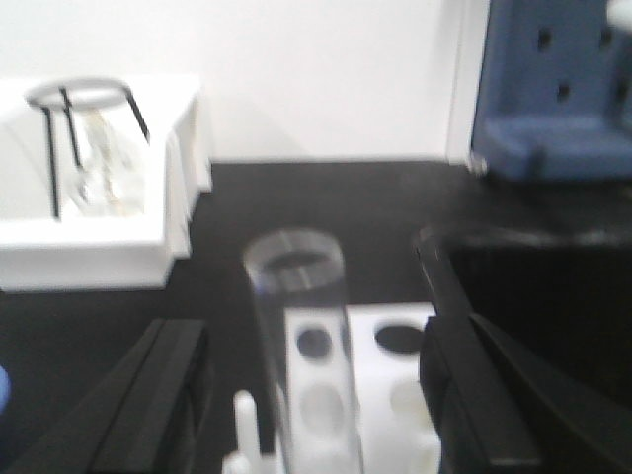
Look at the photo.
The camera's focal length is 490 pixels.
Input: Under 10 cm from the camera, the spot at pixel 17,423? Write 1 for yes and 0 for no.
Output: 0
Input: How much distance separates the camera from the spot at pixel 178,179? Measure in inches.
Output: 15.6 in
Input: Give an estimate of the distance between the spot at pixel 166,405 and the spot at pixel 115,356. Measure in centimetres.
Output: 27.5 cm
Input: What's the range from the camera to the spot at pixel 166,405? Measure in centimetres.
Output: 7.9 cm
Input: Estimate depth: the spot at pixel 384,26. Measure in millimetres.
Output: 554 mm
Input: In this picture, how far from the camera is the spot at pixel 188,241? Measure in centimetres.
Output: 43.2 cm
